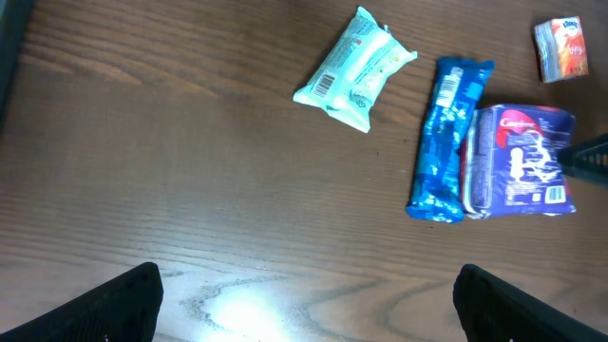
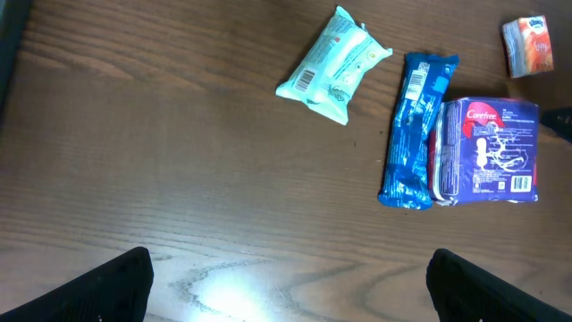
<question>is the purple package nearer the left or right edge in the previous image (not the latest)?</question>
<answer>right</answer>
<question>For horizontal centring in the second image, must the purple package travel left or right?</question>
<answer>left</answer>
